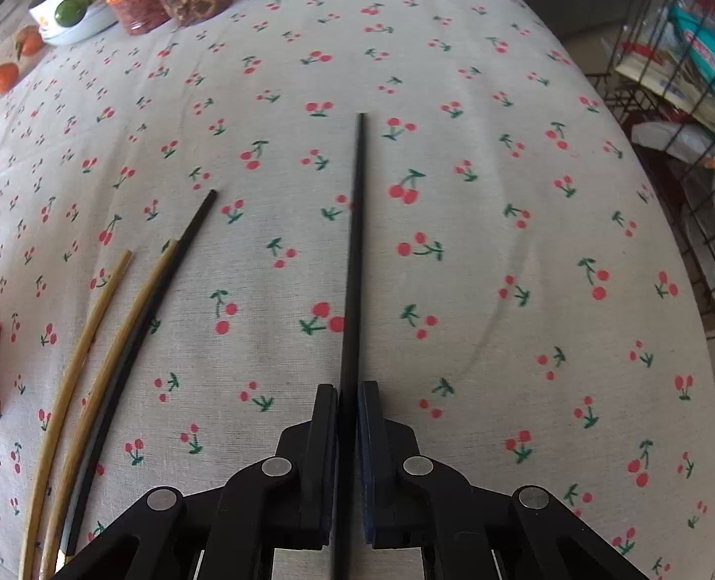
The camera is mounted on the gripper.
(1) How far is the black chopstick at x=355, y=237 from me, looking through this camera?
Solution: 0.15 meters
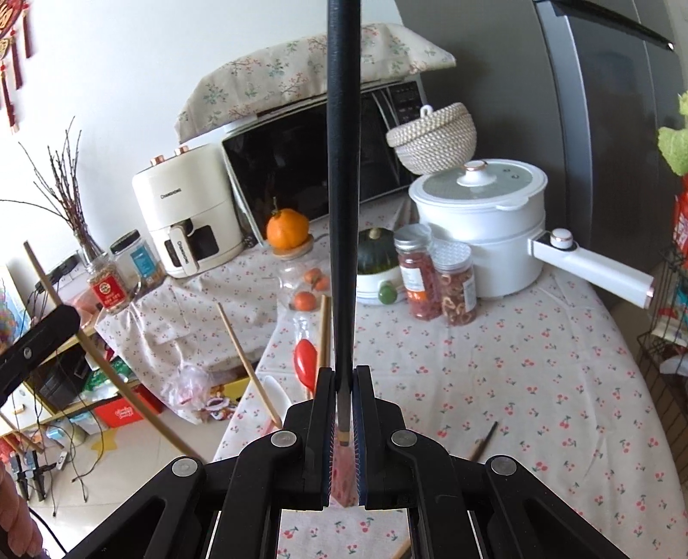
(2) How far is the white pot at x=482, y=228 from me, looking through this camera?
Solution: 0.41 meters
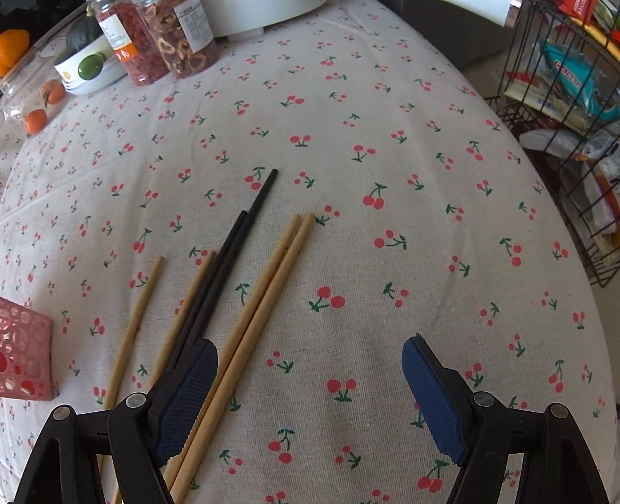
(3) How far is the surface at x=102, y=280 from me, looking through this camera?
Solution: 0.16 meters
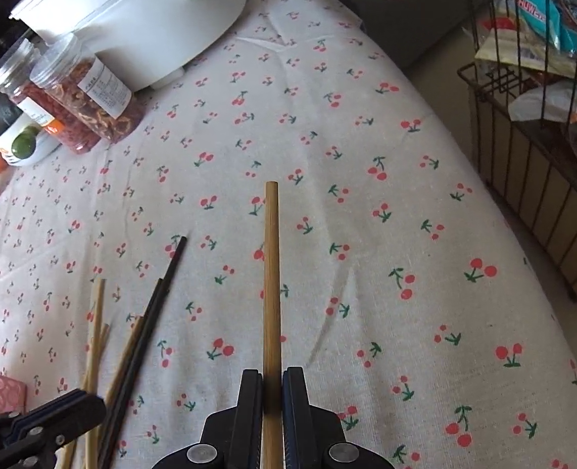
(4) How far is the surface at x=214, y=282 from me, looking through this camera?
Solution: 0.23 meters
